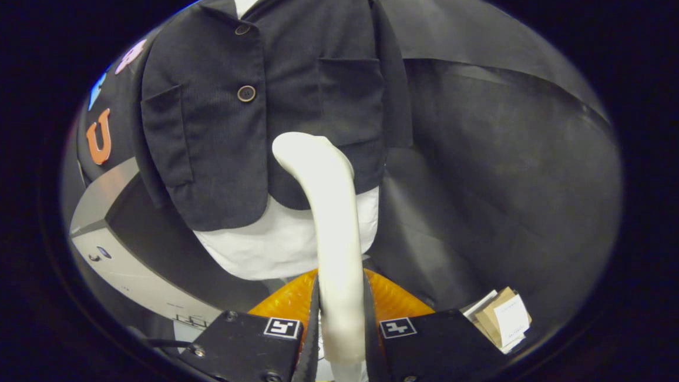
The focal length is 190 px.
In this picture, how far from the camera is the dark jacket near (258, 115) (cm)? approx. 19.0 centimetres
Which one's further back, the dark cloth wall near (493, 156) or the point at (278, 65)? the dark cloth wall near (493, 156)
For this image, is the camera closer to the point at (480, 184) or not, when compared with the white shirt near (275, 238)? no
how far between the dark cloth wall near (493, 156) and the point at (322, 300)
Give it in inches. approx. 19.0 inches
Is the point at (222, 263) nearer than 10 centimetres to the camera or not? no
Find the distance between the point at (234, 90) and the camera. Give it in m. approx. 0.160 metres
